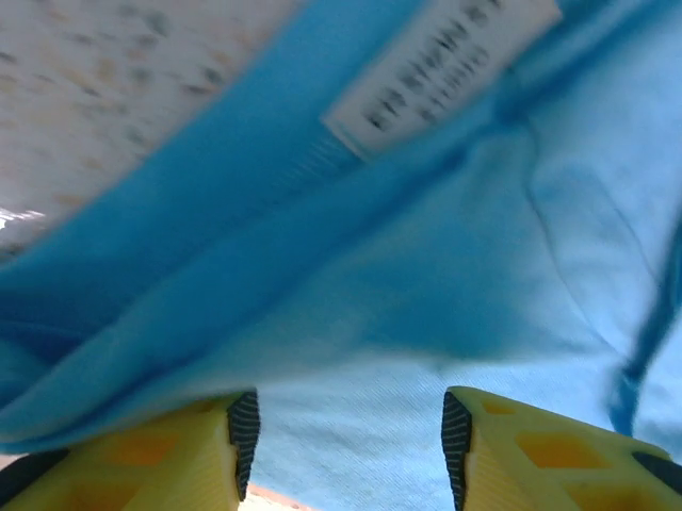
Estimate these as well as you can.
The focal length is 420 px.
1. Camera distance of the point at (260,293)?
~0.085 metres
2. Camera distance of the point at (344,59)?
~0.071 metres
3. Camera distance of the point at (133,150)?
~0.068 metres
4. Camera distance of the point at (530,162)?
~0.091 metres
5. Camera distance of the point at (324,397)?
~0.103 metres
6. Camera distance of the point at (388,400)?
~0.108 metres
